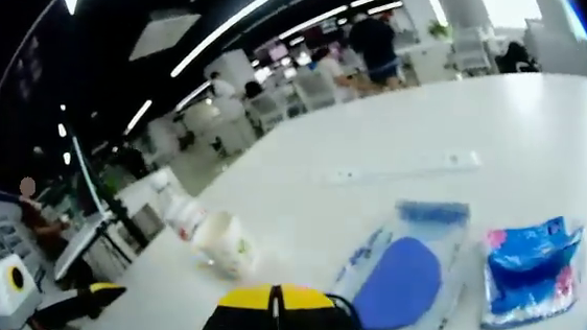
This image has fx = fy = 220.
Question: In terms of the image's left and right, which way does the thin white strip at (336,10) go to reach the paper cup?
A) left
B) right
Answer: A

Question: Tell me whether the paper cup has to head closer to the camera or farther from the camera to reach the thin white strip.
A) closer
B) farther
Answer: B

Question: Considering only the image's vertical axis, to reach the paper cup, which way does the thin white strip need to move?
A) down
B) up
Answer: A

